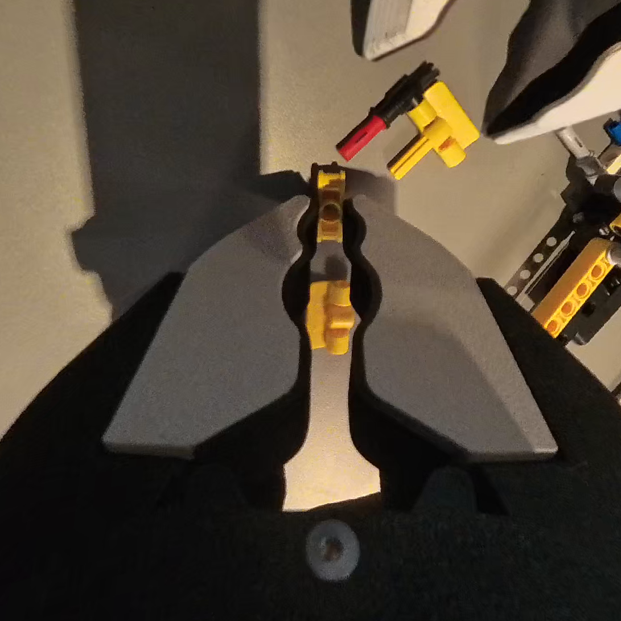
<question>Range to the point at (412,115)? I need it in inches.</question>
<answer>approx. 5.3 in</answer>
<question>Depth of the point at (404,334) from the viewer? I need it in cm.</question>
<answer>approx. 8.4 cm</answer>
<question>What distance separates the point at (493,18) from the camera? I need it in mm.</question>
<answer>approx. 133 mm</answer>
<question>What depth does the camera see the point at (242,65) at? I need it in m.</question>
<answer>approx. 0.123 m</answer>
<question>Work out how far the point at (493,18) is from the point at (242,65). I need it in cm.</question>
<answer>approx. 8.4 cm</answer>
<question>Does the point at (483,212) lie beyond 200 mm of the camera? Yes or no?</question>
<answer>no</answer>
